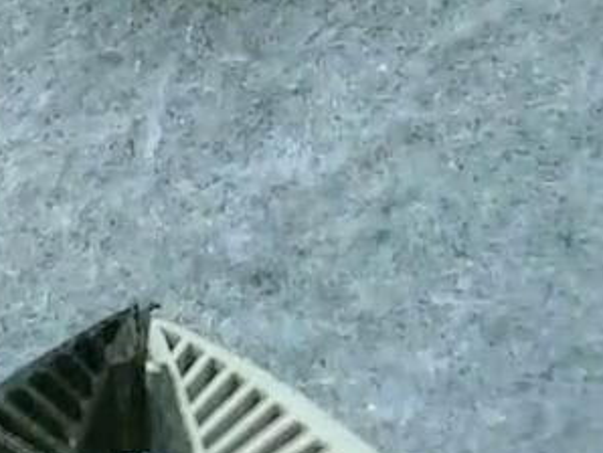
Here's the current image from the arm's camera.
Of the desk at 525,209 and the spot at pixel 37,443, the more remote from the camera is the desk at 525,209.
Of the spot at pixel 247,409 and the spot at pixel 510,39, the more remote from the camera is the spot at pixel 510,39.
Of the spot at pixel 470,296 and the spot at pixel 45,369, the more remote from the camera is the spot at pixel 470,296.
Of the spot at pixel 480,1 and the spot at pixel 183,369, the more remote from the camera is the spot at pixel 480,1.
